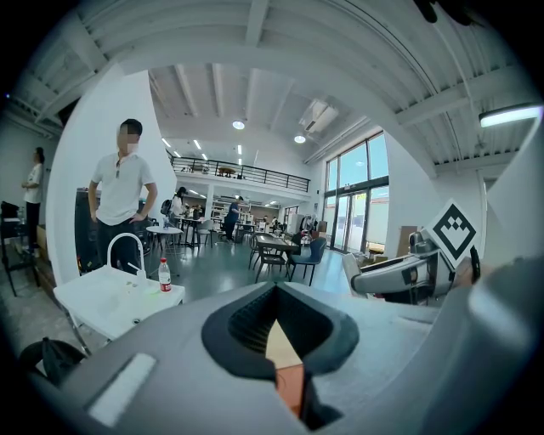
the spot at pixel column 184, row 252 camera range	96.2 in
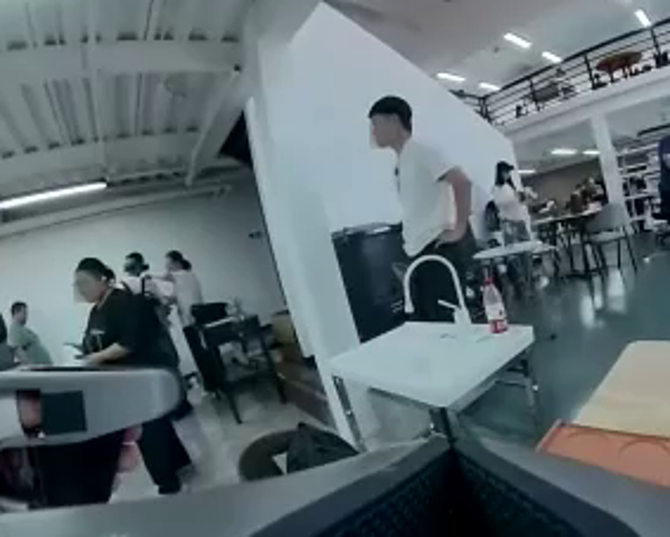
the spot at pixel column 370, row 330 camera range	101.4 in
